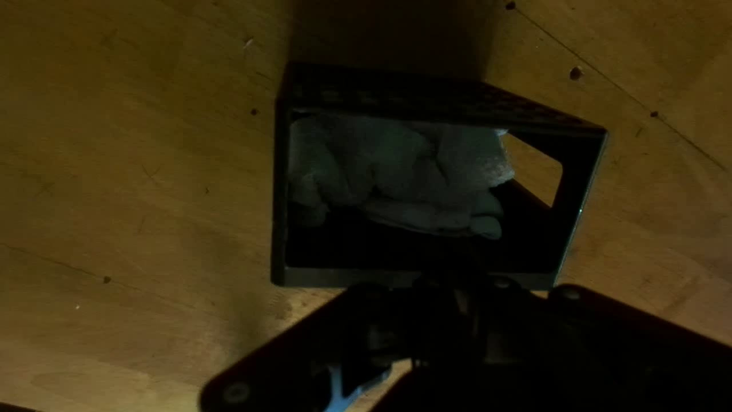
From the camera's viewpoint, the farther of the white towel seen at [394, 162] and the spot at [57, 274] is the spot at [57, 274].
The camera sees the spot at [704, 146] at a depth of 0.338 m.
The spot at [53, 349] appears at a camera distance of 0.333 m.
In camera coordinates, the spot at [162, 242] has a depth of 0.307 m.
